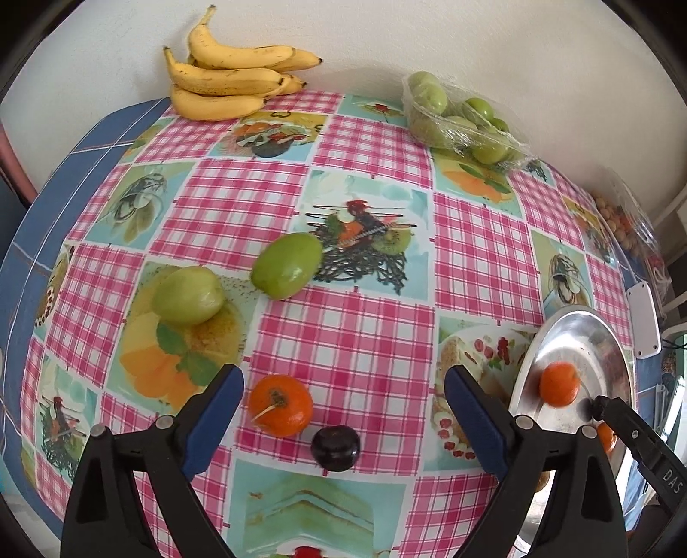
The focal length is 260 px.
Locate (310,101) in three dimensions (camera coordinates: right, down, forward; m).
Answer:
(-0.045, -0.276, 0.301)

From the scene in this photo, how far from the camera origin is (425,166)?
0.838 feet

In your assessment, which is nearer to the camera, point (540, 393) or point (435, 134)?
point (540, 393)

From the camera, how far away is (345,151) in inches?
9.90

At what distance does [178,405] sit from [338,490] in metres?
0.122

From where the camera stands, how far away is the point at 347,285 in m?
0.193

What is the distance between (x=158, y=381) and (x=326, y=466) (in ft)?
0.427

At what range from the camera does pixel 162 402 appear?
0.472 ft

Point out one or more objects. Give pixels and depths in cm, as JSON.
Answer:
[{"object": "dark cherry", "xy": [335, 447], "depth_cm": 13.0}, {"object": "tangerine", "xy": [281, 406], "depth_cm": 12.7}]

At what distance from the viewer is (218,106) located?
0.249m

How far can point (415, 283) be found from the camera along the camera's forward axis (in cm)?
20.0

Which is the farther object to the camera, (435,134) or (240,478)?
(435,134)

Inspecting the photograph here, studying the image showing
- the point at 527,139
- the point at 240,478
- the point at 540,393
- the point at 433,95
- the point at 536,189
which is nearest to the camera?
the point at 240,478

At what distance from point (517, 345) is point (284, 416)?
0.191m

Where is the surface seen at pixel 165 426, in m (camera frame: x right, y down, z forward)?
(-0.059, 0.044, 0.065)

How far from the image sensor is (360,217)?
0.719 ft

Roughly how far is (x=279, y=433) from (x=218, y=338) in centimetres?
8.0

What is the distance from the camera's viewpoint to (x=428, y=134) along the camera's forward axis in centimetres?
25.1
